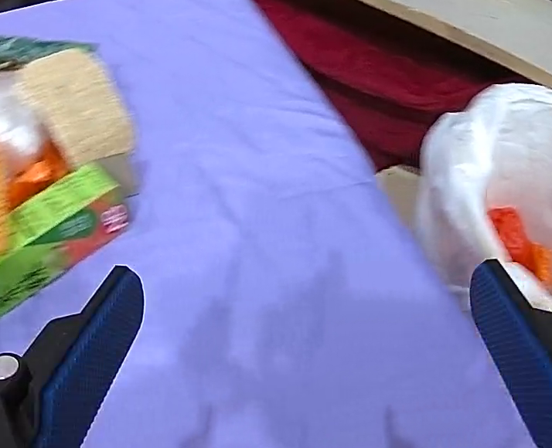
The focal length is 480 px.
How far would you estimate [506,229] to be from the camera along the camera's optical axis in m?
0.460

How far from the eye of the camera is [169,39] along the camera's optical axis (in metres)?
0.440

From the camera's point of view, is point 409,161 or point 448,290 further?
point 409,161

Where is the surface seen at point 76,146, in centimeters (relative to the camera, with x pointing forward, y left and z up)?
(30.0, 13.6, 4.8)

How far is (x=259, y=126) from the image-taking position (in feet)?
1.232

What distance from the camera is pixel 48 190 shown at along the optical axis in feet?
0.884

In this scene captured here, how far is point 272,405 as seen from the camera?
0.247m

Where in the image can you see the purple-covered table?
(271, 222)

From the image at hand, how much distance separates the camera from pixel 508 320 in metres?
0.091

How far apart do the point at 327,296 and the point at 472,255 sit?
0.322 feet

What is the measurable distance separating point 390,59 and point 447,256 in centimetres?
35.3

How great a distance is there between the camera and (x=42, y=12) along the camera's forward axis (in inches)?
17.96

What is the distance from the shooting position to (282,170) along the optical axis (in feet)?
1.146

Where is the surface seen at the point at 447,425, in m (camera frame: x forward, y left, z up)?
(0.244, -0.094, -0.120)

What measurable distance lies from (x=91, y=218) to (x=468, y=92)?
1.461 ft

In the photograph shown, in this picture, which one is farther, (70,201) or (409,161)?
(409,161)

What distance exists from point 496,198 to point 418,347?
0.268 meters
